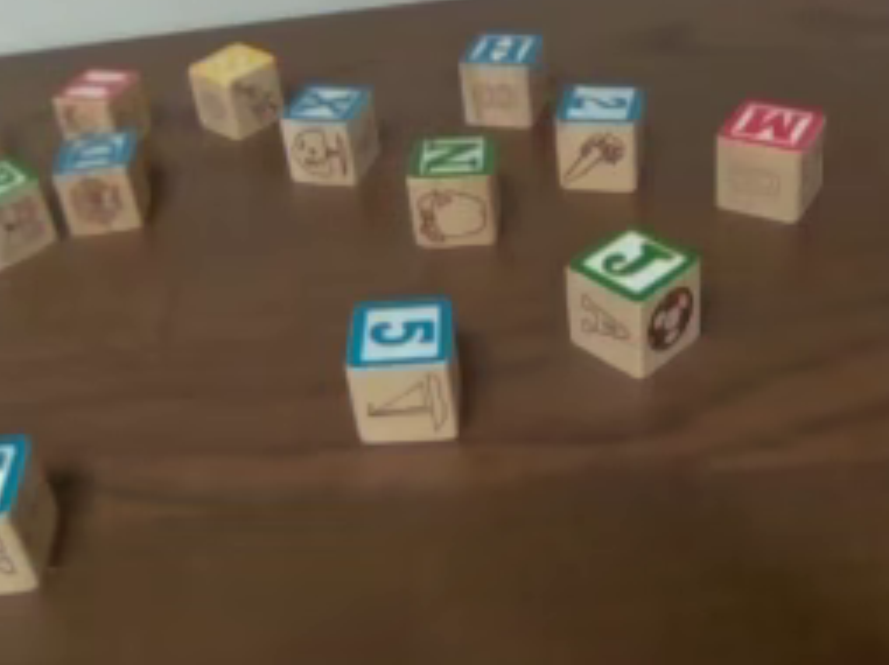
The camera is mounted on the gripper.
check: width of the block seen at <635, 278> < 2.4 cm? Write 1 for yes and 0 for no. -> 0
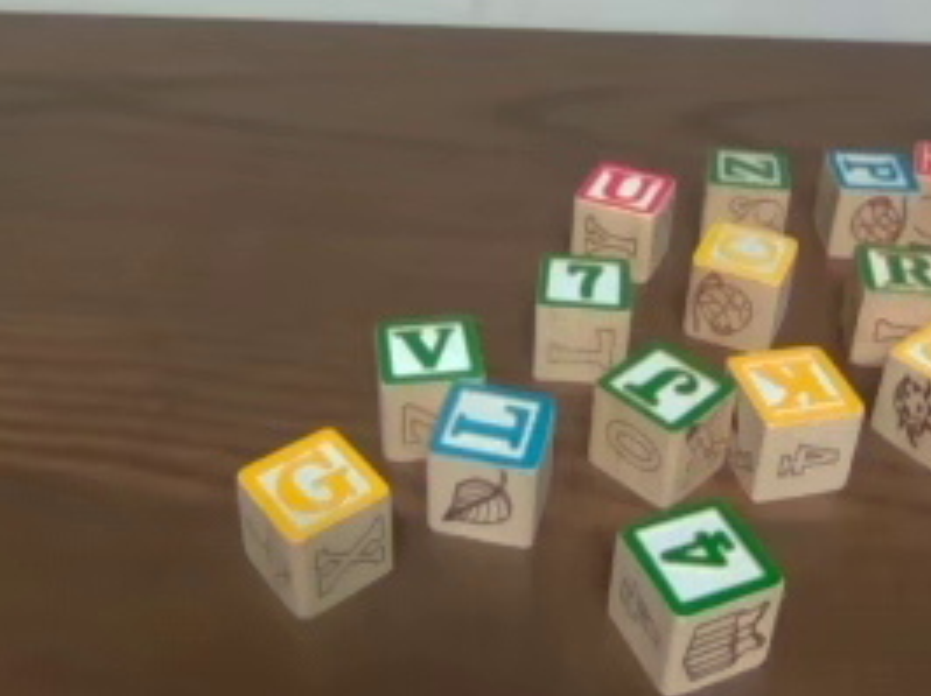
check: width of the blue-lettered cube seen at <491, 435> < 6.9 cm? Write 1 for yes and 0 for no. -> 1
